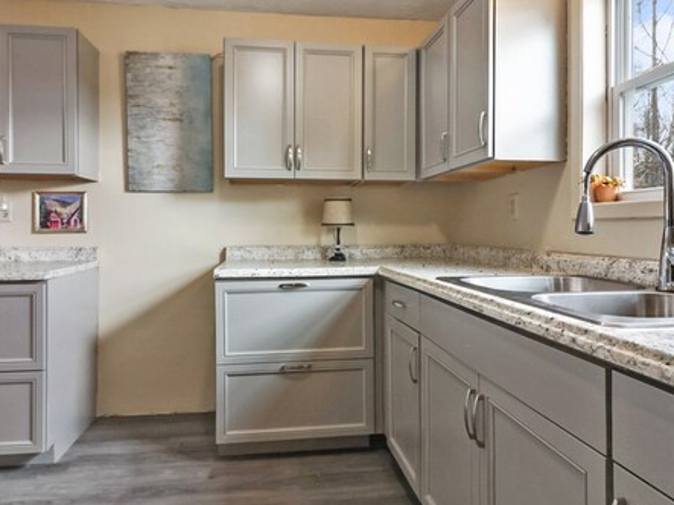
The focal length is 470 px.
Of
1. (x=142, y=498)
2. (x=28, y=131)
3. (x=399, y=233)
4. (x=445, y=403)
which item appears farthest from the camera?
(x=399, y=233)

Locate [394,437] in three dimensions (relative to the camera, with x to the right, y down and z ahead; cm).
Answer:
(24, 79, 204)

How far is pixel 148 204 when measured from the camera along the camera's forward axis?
104 inches

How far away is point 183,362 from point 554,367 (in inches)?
88.8

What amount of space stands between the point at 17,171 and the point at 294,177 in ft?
4.50

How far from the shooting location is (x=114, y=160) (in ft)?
8.54

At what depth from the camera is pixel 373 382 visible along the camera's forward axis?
7.40 ft

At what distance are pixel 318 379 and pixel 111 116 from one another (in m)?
1.86

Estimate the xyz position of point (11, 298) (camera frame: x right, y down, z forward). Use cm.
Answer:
(-138, 19, 194)

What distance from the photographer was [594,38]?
1729 mm

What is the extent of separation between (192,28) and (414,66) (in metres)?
1.30

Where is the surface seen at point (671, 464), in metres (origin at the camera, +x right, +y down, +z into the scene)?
(0.46, 0.29, 0.67)

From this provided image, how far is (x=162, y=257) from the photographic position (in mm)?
2664

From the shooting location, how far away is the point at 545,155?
5.98 ft

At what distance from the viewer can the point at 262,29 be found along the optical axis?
107 inches

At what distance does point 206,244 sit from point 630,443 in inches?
91.5

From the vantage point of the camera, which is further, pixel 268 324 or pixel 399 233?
pixel 399 233

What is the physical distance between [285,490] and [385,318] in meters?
0.83

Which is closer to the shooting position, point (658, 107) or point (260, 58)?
point (658, 107)

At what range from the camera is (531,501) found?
3.35 ft

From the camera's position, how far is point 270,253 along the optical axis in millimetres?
2722

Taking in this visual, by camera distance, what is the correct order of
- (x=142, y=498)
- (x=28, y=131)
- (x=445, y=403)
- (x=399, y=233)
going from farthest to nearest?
(x=399, y=233), (x=28, y=131), (x=142, y=498), (x=445, y=403)
